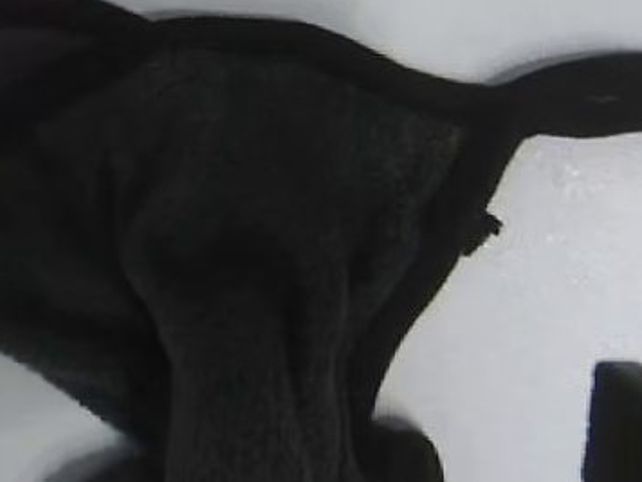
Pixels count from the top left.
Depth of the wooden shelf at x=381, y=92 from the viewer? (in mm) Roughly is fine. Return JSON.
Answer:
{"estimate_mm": null}
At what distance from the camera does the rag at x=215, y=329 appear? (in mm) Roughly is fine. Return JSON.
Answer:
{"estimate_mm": 168}
